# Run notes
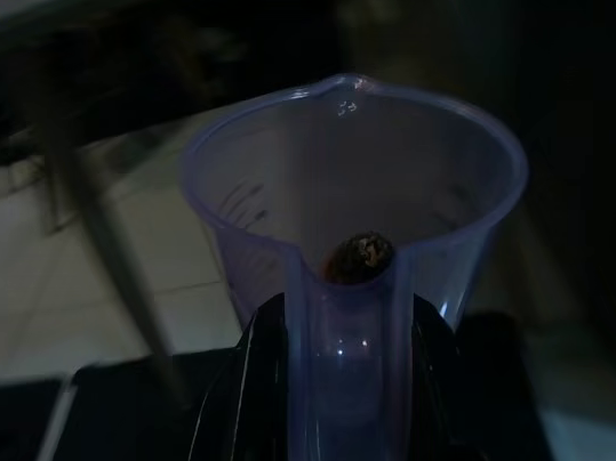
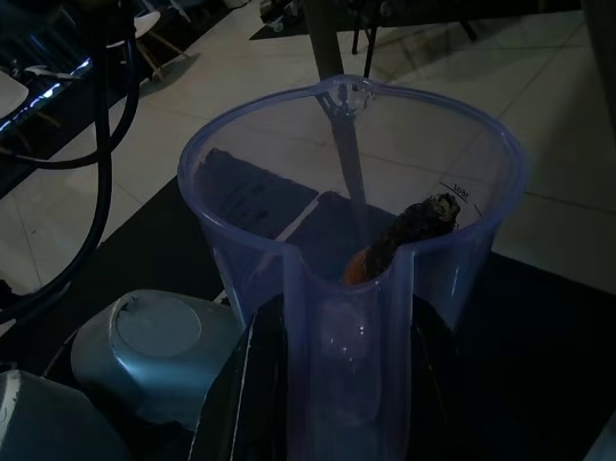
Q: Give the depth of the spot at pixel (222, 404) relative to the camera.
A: 2.8 inches
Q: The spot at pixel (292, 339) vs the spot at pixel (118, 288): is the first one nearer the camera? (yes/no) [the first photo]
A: Yes
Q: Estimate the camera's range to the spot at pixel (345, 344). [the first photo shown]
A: 3.5 inches
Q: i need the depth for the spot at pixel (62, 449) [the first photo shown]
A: 34.1 inches
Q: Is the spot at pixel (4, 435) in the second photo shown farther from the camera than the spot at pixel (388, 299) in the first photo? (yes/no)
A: Yes
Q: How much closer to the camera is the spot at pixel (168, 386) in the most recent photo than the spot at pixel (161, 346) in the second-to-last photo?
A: 18.7 inches
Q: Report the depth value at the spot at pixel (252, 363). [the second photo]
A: 3.0 inches
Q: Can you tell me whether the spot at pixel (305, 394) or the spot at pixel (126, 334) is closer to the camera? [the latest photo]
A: The spot at pixel (305, 394)
